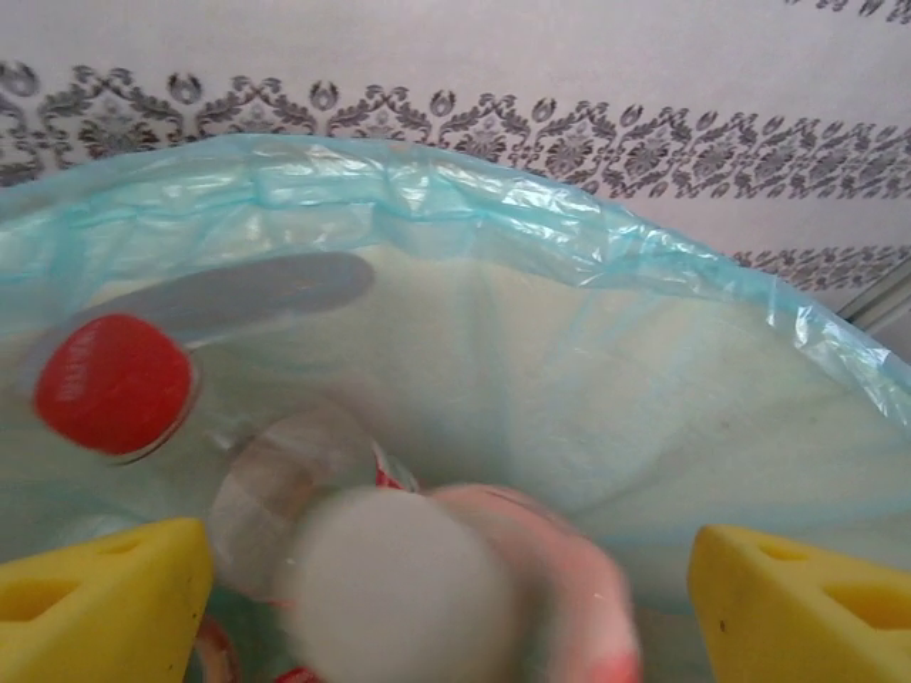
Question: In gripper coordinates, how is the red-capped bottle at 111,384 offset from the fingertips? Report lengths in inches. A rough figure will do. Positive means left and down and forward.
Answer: (3, 0, 1)

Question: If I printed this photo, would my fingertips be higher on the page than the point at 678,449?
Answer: no

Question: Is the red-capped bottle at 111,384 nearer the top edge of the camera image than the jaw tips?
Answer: yes

